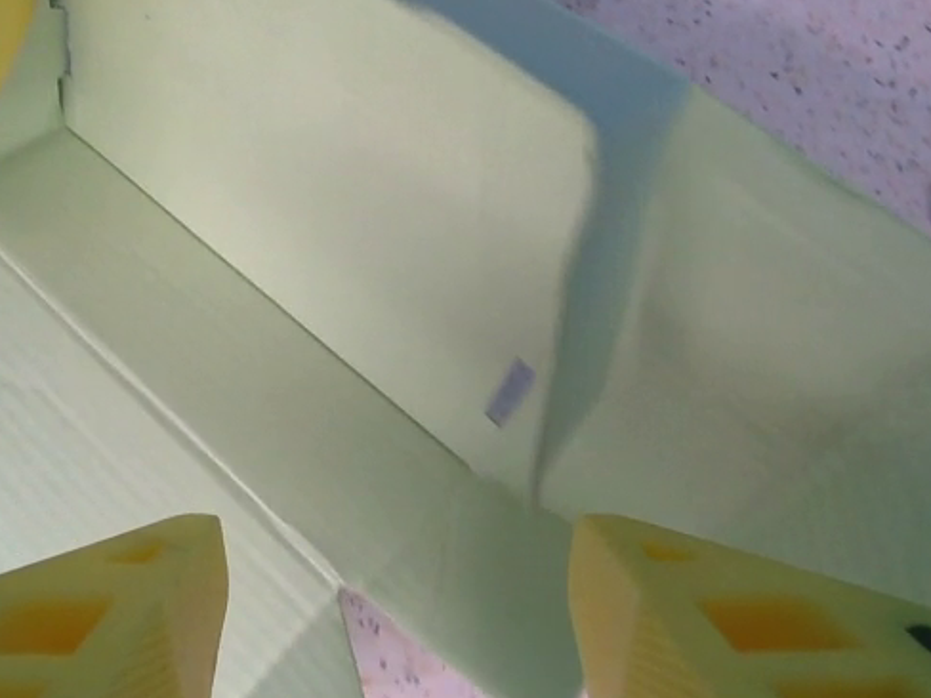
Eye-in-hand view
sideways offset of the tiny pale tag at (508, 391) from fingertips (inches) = right 0.9
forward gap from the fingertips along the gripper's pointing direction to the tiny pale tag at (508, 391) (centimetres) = 5.1
